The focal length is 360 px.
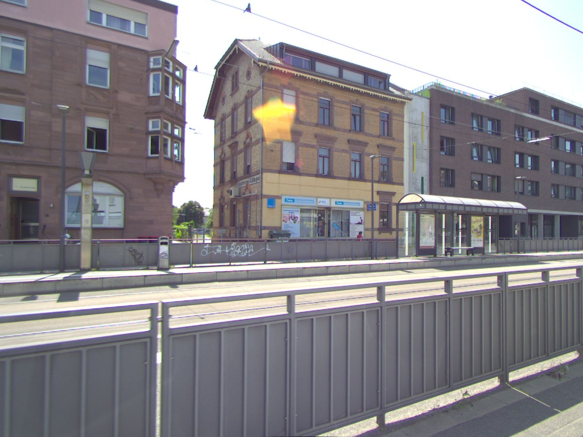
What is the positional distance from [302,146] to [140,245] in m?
16.4

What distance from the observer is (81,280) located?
9393 mm

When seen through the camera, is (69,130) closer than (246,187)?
Yes

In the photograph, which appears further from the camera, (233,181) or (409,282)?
(233,181)

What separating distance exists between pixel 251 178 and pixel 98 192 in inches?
384

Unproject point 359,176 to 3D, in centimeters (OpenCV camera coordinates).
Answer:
(554, -328, 2875)

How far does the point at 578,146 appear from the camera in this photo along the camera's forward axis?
153 ft

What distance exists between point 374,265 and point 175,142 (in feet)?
49.4

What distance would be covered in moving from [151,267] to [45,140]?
533 inches

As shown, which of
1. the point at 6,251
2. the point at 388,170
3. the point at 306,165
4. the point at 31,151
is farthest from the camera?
the point at 388,170

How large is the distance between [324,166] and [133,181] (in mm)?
13626

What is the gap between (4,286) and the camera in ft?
28.5

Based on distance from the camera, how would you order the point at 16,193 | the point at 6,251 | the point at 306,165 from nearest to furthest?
the point at 6,251, the point at 16,193, the point at 306,165

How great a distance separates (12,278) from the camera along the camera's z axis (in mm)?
8772

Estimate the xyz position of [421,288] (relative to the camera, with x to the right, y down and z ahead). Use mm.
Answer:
(3230, 1689, 8759)

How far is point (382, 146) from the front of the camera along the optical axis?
98.0ft

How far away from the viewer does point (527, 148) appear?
40.0m

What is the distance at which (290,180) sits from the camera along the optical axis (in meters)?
25.8

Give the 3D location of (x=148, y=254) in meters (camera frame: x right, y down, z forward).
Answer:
(-4.80, 1.15, 12.32)

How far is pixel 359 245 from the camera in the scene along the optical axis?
1648 cm

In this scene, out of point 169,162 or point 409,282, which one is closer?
point 409,282

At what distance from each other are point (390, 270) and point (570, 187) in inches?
1847

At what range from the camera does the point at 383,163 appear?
3271 centimetres
